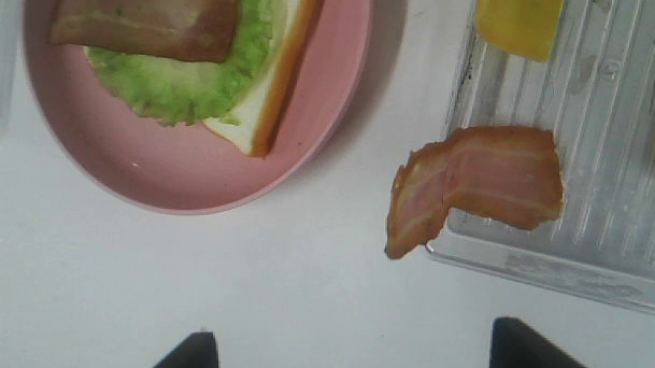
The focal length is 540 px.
If I push the bacon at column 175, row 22 from its right side, will it move away from the centre or toward the centre of the photo?
Answer:
away from the centre
If the camera had to face the bacon squarely, which way would it rotate, left or right?
Answer:
left
